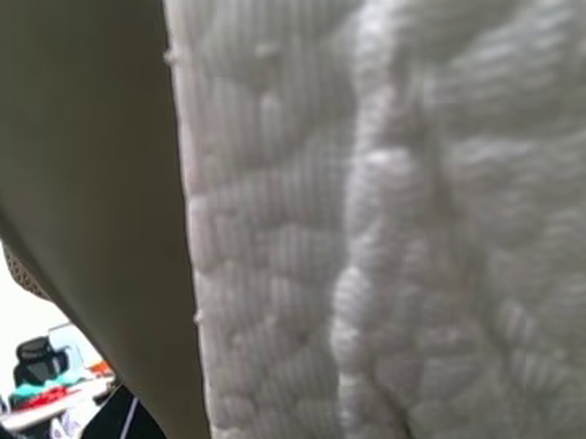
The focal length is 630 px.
Operator: At what distance from the camera does the surface at (227, 306) appear?
Robot: 0.066m
Operator: How distant is the surface at (243, 415) from the surface at (517, 34)?
Robot: 0.043m
Operator: what is distance of the surface at (243, 415) to the camera
Robot: 0.063m
Operator: How far does the surface at (577, 324) lie from the point of view of this shot?
Robot: 0.060m
Operator: Depth reading at the surface at (45, 113)?
Robot: 0.066m
Operator: Where along the depth axis is the surface at (451, 314), counting from the camera?
Robot: 0.062m
Operator: Find out if the surface at (517, 34) is farther than 0.03m from the camera
Robot: yes
Operator: What's the camera depth reading for the surface at (581, 225)?
Robot: 0.055m
